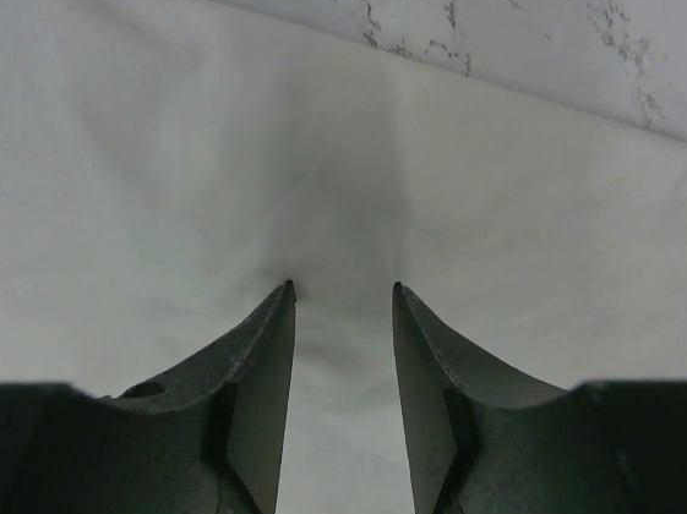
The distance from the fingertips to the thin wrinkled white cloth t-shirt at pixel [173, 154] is 6.8 cm.
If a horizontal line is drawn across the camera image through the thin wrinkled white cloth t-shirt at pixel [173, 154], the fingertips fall below it.
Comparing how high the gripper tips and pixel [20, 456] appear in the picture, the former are higher.
